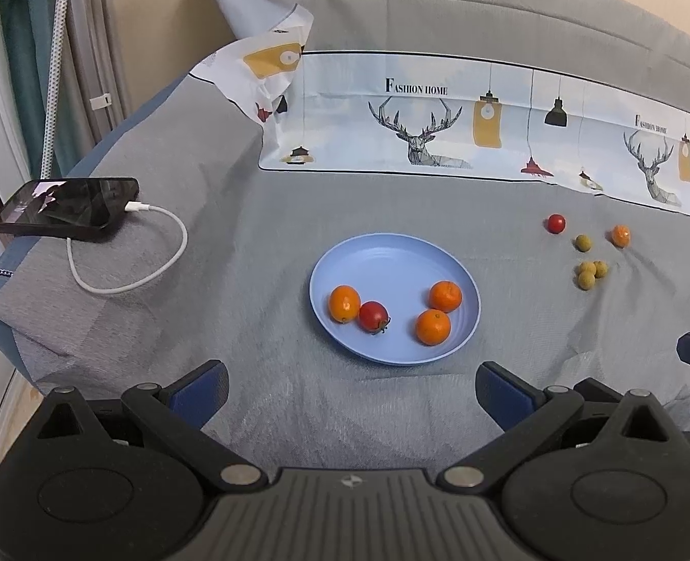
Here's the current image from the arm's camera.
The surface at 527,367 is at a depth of 15in.
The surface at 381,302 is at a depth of 17in.
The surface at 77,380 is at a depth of 8in.
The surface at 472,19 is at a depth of 23in.
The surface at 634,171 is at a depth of 27in.
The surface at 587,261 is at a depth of 20in.
